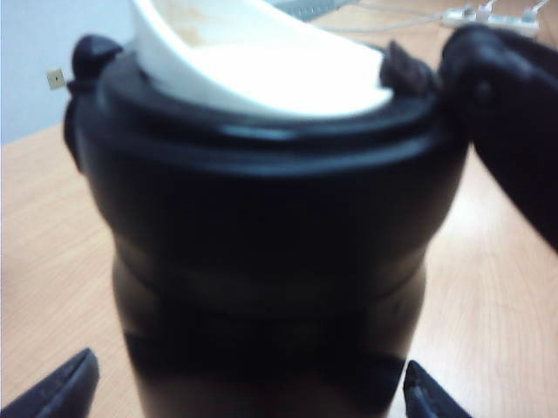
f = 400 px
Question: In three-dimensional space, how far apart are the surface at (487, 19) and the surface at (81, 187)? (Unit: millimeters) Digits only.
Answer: 1283

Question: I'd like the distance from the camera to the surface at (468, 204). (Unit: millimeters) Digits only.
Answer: 412

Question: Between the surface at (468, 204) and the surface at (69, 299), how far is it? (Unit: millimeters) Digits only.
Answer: 374

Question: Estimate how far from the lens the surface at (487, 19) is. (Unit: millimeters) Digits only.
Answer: 1216

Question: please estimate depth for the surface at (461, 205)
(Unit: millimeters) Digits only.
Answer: 408

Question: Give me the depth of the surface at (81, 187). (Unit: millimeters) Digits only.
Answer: 413

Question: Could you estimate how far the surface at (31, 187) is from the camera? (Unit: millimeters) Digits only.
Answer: 410

